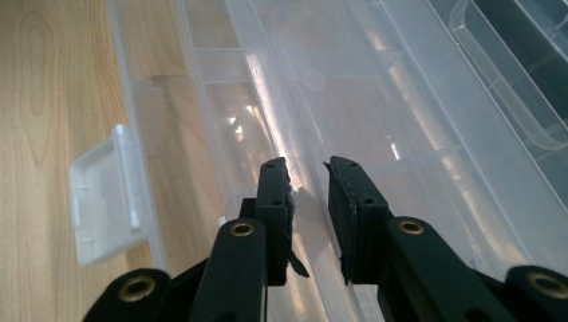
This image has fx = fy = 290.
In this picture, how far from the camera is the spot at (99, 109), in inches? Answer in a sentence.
From the lens, the spot at (99, 109) is about 10.5 in away.

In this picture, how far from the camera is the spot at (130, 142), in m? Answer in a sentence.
The spot at (130, 142) is at a depth of 0.164 m.

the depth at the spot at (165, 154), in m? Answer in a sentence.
The camera sees the spot at (165, 154) at a depth of 0.269 m.

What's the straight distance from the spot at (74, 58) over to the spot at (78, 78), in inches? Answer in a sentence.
The actual distance between the spot at (74, 58) and the spot at (78, 78) is close to 1.0 in.

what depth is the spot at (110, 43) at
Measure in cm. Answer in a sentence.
From the viewpoint of this photo, the spot at (110, 43) is 30.4 cm away.

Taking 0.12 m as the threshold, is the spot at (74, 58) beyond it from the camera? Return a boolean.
true

